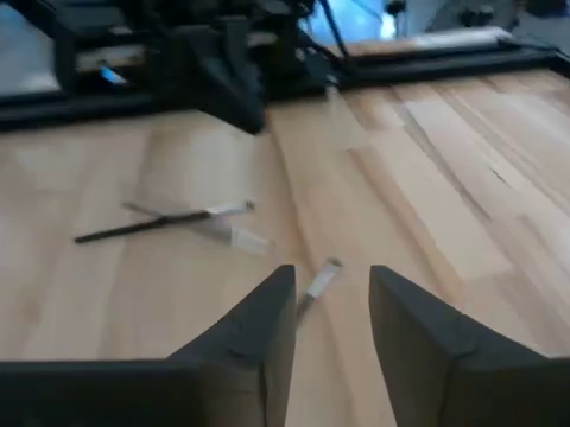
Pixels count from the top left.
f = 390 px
Let me know whether the spot at pixel column 249, row 247 is farther from the camera than 60 centimeters.
Answer:
no
Is distance camera to the spot at pixel column 525, row 120 smaller than 90 centimeters?
Answer:
yes
Quick one: depth of the spot at pixel column 340, row 262? Tell me briefly.
Answer:
27.3 centimeters from the camera.
Tell me how far into the scene the spot at pixel column 12, row 243 sits, measured from the camera. Tell me briefly.
Answer:
It's roughly 31.1 centimeters from the lens.
Distance of the spot at pixel column 412, row 259 from the lens? Tell me briefly.
Answer:
Around 27.0 centimeters.
what depth is the spot at pixel column 176, row 300 at
Tell me briefly.
Answer:
Estimated at 25.7 centimeters.
What's the depth to the spot at pixel column 340, row 400? Tell me briefly.
Answer:
Roughly 20.1 centimeters from the viewpoint.
